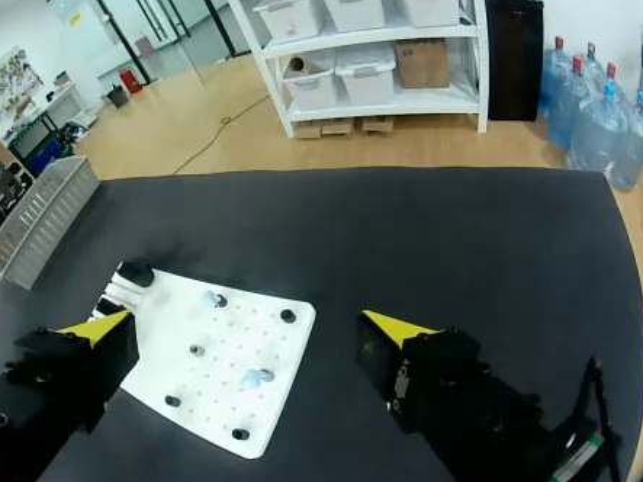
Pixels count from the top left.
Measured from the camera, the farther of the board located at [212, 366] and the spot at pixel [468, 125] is the spot at pixel [468, 125].
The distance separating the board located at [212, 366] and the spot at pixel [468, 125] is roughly 6 feet.
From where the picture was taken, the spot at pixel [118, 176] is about 7 feet away.
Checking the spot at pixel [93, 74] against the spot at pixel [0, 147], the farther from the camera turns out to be the spot at pixel [93, 74].
